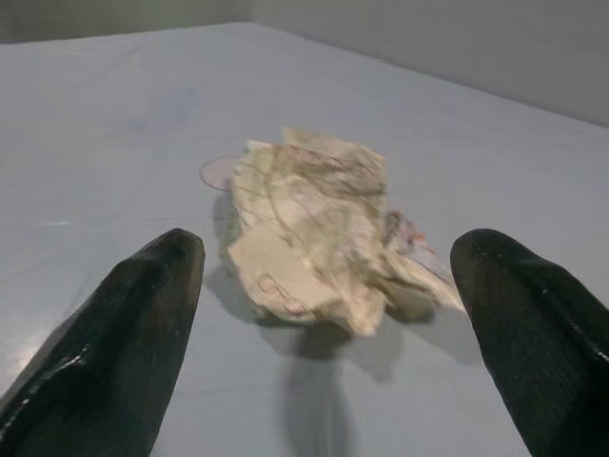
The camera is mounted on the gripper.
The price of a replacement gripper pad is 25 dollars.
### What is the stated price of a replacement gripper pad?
The stated price is 25 dollars.

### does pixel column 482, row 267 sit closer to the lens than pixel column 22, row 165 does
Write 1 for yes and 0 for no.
1

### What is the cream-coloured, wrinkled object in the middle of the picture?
It appears to be a crumpled piece of paper with printed markings.

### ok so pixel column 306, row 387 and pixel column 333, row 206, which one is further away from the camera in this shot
pixel column 333, row 206

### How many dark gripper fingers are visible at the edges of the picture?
Two dark gripper fingers are visible.

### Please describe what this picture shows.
The picture shows a crumpled piece of cream-coloured paper resting on a pale, slightly glossy surface, with dark gripper fingers on either side of the foreground.

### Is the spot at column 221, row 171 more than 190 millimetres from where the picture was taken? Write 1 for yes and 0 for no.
1

